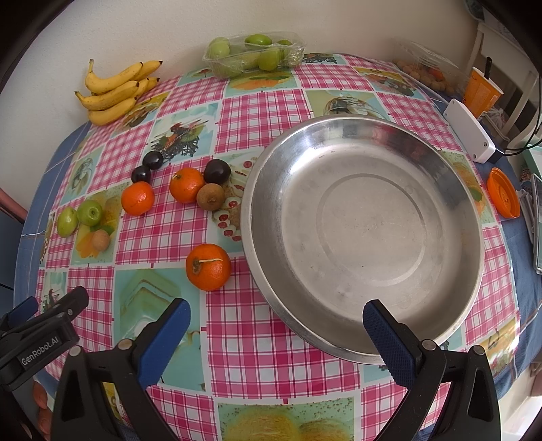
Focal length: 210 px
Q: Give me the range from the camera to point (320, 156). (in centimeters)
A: 20.3 cm
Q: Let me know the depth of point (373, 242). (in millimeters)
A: 172 mm
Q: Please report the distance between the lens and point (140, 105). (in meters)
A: 0.315 m
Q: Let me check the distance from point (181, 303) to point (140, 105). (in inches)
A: 18.3 in
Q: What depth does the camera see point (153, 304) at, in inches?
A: 6.6 in
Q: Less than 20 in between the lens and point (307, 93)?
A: yes
